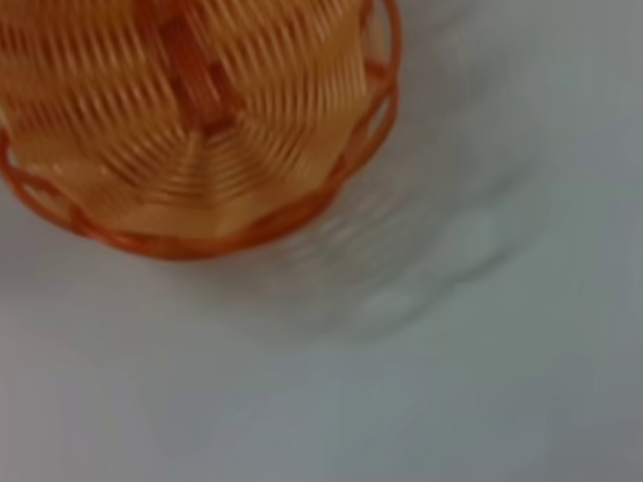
the spot at [363, 109] depth value: 9.4 in
distance from camera to the spot at [245, 162]: 10.2 in
the spot at [245, 162] ↔ the spot at [113, 160] distance: 1.5 in
camera range to the spot at [113, 160]: 10.3 in
